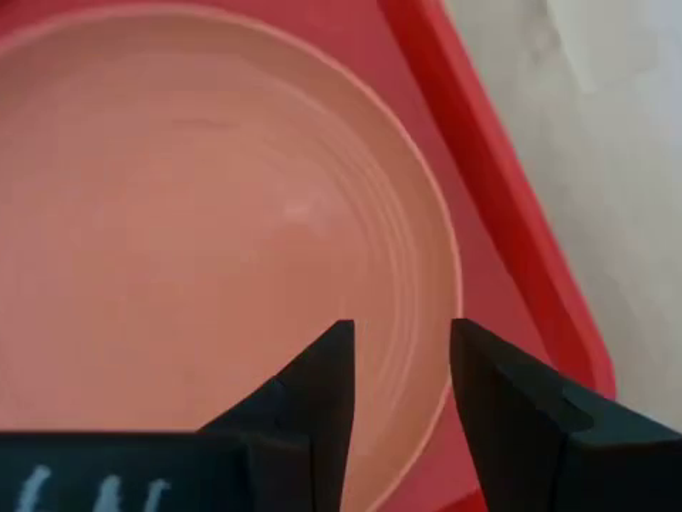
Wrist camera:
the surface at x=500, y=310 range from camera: 0.23 m.
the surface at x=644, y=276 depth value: 0.24 m.
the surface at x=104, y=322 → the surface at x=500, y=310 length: 0.19 m.
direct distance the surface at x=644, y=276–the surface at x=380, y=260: 0.14 m.
